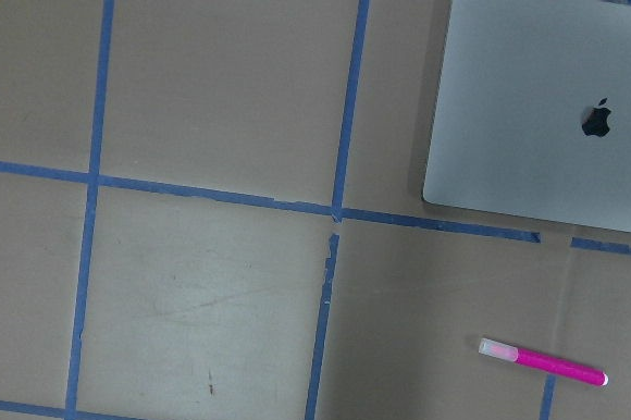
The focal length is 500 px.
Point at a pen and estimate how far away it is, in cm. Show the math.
Location: (542, 362)
Endpoints: (480, 344), (607, 380)
Size in the image = sqrt((607 - 480)^2 + (380 - 344)^2) = 132 px
True size: about 13.3 cm
Depth = focal length * true size / size in the image = 500 * 13.3 / 132 = 50.4 cm
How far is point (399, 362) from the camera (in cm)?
51.2
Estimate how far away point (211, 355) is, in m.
0.508
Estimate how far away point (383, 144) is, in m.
0.493
